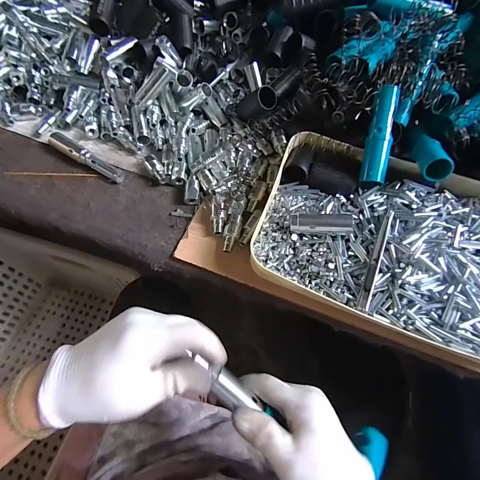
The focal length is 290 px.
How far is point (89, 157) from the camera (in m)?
0.411
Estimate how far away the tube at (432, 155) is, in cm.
35.3
